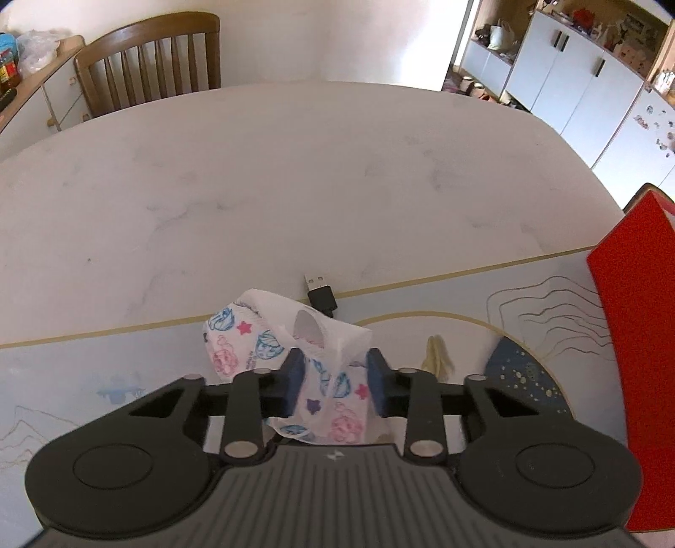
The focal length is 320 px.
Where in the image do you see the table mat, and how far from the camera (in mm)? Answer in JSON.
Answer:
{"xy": [126, 371], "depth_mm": 155}

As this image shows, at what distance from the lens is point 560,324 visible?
0.671ft

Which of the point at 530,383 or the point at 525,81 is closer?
the point at 530,383

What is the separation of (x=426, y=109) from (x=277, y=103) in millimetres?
180

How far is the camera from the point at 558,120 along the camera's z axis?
154.8 cm

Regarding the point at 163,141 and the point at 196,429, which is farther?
the point at 163,141

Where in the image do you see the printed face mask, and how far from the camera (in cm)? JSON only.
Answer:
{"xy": [269, 344], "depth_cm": 14.9}

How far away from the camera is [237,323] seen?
0.156 meters

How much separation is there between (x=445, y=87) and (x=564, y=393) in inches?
104.70

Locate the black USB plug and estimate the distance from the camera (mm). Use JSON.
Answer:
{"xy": [320, 290], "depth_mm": 191}

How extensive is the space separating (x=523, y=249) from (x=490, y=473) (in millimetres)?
241

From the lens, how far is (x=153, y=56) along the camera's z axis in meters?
0.618

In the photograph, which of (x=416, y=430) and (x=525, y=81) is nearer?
(x=416, y=430)

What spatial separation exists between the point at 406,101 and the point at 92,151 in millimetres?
377

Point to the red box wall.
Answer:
(633, 358)

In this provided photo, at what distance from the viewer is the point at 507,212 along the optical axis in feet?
0.850

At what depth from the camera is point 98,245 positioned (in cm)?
19.5

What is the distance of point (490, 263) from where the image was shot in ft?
0.740

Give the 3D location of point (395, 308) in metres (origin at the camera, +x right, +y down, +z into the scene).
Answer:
(0.038, 0.016, 0.197)

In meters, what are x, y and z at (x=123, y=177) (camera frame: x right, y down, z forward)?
(-0.196, -0.097, 0.232)

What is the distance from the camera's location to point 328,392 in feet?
0.449
